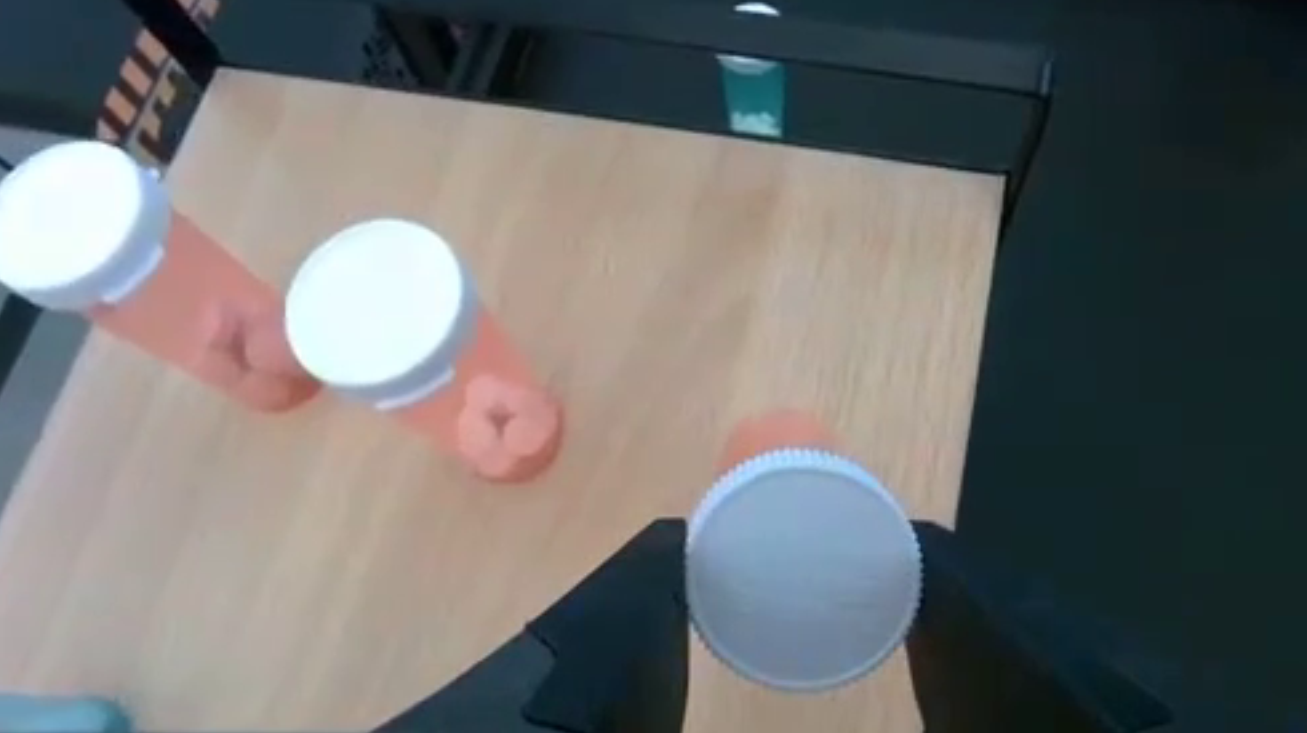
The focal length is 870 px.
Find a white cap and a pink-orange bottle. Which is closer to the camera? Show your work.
White cap: at (804, 547), depth: about 10.1 cm
Pink-orange bottle: at (396, 334), depth: about 12.2 cm
Depths: 10.1 < 12.2
Closer to the camera: white cap
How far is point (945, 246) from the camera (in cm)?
18.4
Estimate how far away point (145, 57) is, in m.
1.481
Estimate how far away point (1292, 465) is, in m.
0.309
